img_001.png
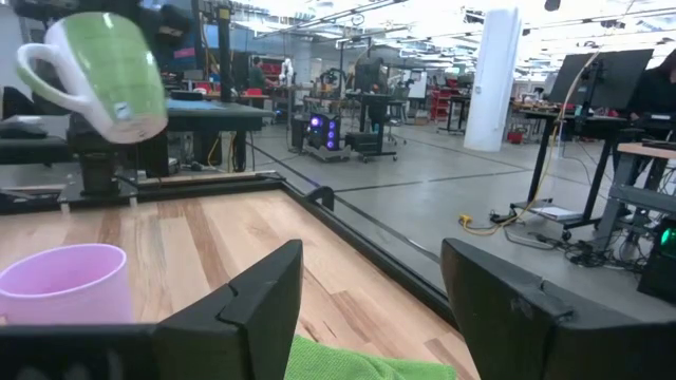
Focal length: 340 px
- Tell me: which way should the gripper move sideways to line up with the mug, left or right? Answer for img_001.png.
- left
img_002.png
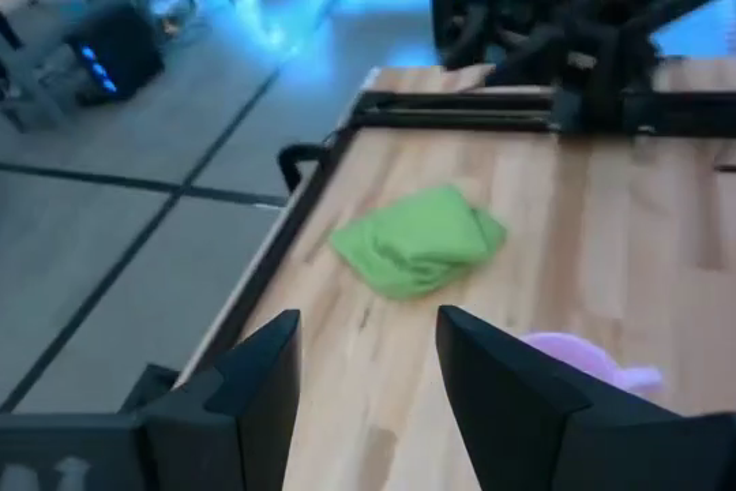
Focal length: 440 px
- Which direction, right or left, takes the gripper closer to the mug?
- right
